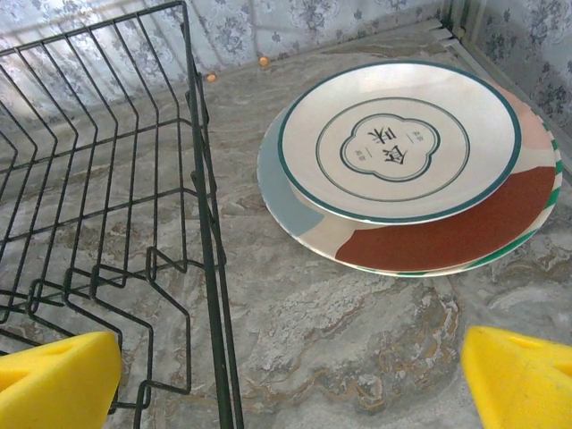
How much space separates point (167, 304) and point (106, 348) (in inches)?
8.41

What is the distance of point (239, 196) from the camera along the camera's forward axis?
1.133 feet

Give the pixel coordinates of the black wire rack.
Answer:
(204, 179)

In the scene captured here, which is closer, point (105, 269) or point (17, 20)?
point (105, 269)

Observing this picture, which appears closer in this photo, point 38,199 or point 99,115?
point 38,199

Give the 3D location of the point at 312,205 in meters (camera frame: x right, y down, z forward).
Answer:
(0.021, -0.008, 0.297)

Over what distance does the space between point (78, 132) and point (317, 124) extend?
326 mm

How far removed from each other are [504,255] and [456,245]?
0.107 ft

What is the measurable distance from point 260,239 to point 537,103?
14.25 inches

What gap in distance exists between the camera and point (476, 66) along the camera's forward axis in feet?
1.370

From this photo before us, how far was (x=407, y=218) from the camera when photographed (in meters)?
0.247

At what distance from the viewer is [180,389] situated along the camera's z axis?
9.84 inches

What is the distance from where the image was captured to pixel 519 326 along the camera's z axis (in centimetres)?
23.5

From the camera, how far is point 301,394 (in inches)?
9.26

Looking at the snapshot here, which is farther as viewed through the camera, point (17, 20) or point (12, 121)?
point (12, 121)

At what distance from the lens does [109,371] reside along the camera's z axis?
89 mm

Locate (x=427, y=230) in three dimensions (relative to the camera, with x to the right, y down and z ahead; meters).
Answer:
(0.107, 0.012, 0.265)

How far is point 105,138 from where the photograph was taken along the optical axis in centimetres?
43.8
